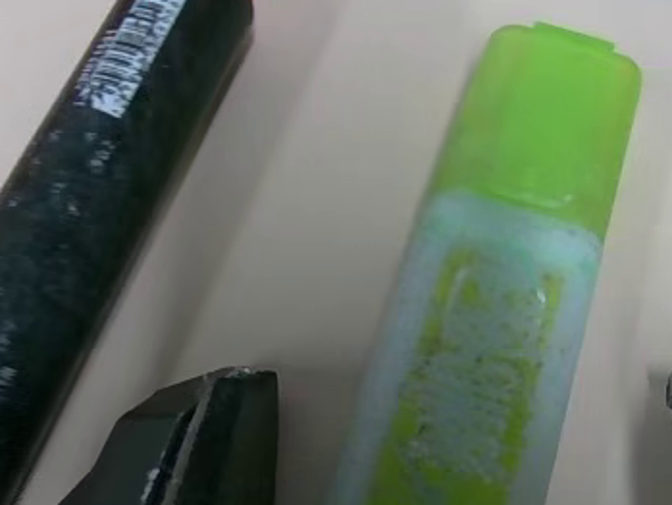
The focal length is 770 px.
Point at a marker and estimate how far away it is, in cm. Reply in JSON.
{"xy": [14, 336], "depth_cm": 9.0}
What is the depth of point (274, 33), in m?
0.127
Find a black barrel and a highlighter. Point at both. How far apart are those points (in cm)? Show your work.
Black barrel: at (33, 292), depth ~ 9.2 cm
Highlighter: at (466, 434), depth ~ 8.9 cm
Offset in the image plane ~ 5.5 cm
Depth offset = 9.2 - 8.9 = 0.3 cm
Straight-line distance = sqrt(offset in the image plane**2 + depth offset**2) = sqrt(5.5**2 + 0.3**2) = 5.5 cm
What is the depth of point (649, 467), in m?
0.102
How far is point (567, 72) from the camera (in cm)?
11.0
